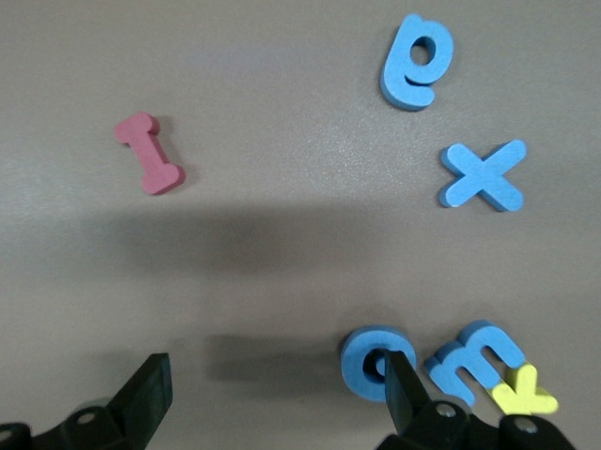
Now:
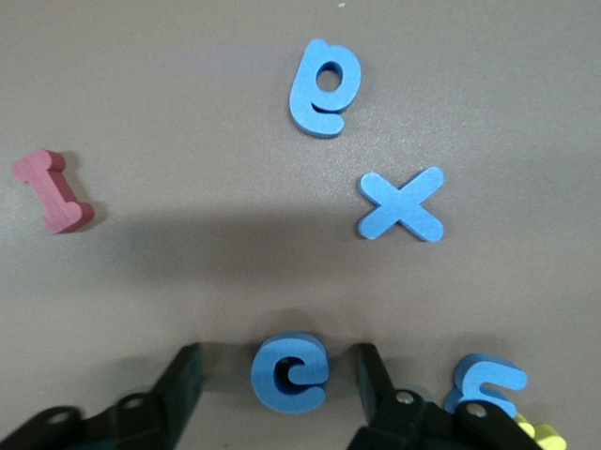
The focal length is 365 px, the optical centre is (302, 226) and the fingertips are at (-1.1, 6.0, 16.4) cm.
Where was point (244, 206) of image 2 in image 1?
[332, 173]
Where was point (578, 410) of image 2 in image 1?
out of view
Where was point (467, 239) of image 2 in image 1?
[544, 209]
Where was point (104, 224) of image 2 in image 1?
[197, 186]
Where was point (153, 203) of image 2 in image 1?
[243, 168]
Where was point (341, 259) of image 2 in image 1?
[423, 226]
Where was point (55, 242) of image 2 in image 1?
[152, 202]
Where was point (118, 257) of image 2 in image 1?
[210, 223]
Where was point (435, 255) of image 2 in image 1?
[514, 225]
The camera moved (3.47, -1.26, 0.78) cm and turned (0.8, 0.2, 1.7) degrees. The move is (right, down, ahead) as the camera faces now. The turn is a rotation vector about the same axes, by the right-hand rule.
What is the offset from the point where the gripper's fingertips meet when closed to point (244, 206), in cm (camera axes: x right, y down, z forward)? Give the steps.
In image 1: (332, 173)
Lens distortion: small
Without the rotation = (332, 173) rotated by (-0.8, -0.2, -1.7) degrees = (329, 177)
Shift in x = 329 - 244 = 85 px
Pixels from centre = 329 - 302 = 27 px
Depth = (focal length * move right - pixels from centre * move ahead) / shift = (365 * 3.47 - 27 * 0.78) / 85 = (1266.55 - 21.06) / 85 = 1245.49 / 85 = 14.7 cm
Right of the camera = (x - centre x) * depth / focal length = (244 - 302) * 14.7 / 365 = -2.3 cm
Down from the camera = (y - centre y) * depth / focal length = (206 - 226) * 14.7 / 365 = -0.8 cm
Offset = (right, down, depth) - fingertips = (-2.3, -0.8, 14.7) - (-1.1, 6.0, 16.4) = (-1.2, -6.8, -1.7) cm
Would the fingertips close on that exact spot? no
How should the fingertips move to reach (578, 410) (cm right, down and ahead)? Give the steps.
In image 1: out of view, so can't triangulate
Depth: about 14.8 cm
Right of the camera: about 11.3 cm
Down from the camera: about 7.6 cm
Offset = (right, down, depth) - fingertips = (11.3, 7.6, 14.8) - (-1.1, 6.0, 16.4) = (12.4, 1.6, -1.6) cm
Would the fingertips close on that exact spot? no
